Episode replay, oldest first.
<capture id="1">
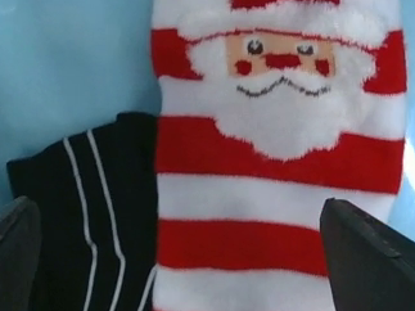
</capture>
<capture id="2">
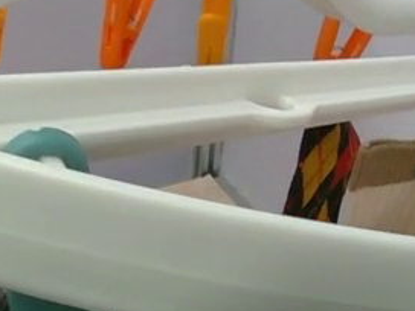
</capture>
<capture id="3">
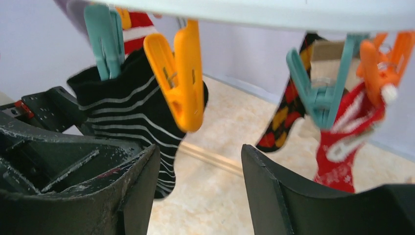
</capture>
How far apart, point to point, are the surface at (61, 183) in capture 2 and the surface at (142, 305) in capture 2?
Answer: about 2.0 cm
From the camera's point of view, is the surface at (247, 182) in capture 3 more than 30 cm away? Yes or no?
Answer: no
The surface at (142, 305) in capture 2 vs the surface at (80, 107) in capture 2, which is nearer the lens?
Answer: the surface at (142, 305) in capture 2
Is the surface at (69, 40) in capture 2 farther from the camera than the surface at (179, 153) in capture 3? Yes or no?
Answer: yes
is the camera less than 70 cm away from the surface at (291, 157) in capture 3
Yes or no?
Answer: yes
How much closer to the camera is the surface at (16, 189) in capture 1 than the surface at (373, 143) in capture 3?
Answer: 34.2 cm
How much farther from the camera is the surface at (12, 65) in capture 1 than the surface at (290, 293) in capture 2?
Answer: 10.5 cm
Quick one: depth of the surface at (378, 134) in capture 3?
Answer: about 54.1 cm
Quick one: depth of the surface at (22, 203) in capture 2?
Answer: about 8.4 cm
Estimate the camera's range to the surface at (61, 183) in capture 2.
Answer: about 8.4 cm
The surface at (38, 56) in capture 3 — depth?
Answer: about 55.4 cm
